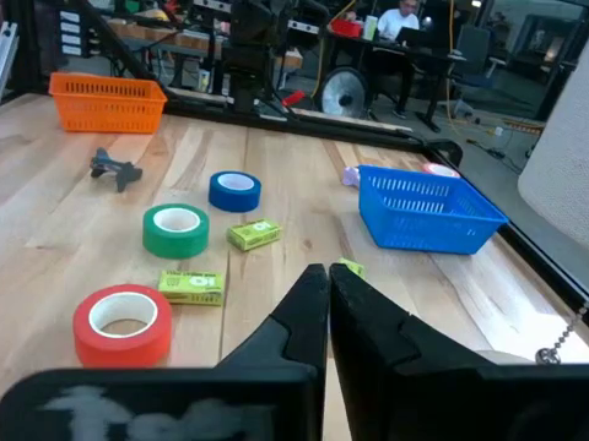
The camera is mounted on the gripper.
Checking: how far is point column 529, row 374 from my camera right now? Use centimetres. Return JSON.

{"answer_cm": 3.6}

Depth of point column 215, row 293 from the viewer? Use centimetres. Return JSON.

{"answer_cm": 32.1}

please estimate depth for point column 428, row 237
Use centimetres. Return JSON.

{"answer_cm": 44.8}

Does the camera see point column 542, row 43 from a shorter distance than point column 156, row 102? Return JSON.

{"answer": false}

what depth is point column 411, row 109 at
Use centimetres. Return JSON.

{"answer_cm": 404.4}

Range to point column 536, row 53? Use centimetres. Return JSON.

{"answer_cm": 411.4}

Any idea how far point column 215, row 293 is from point column 542, row 43? Use centimetres. Return JSON.

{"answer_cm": 496.9}

